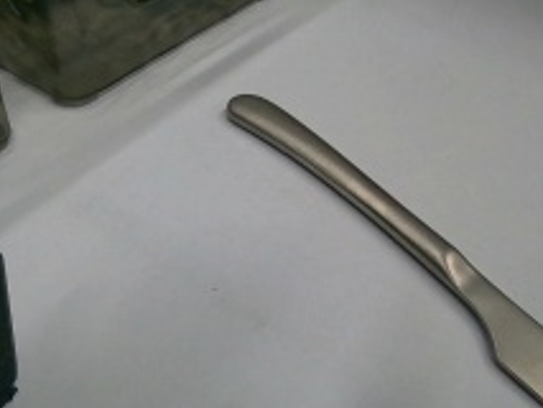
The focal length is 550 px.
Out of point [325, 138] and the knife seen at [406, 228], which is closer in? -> knife seen at [406, 228]
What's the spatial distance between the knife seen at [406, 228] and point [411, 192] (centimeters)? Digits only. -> 2.6
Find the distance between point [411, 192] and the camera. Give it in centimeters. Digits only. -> 20.9
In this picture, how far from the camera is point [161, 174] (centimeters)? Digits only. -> 20.0
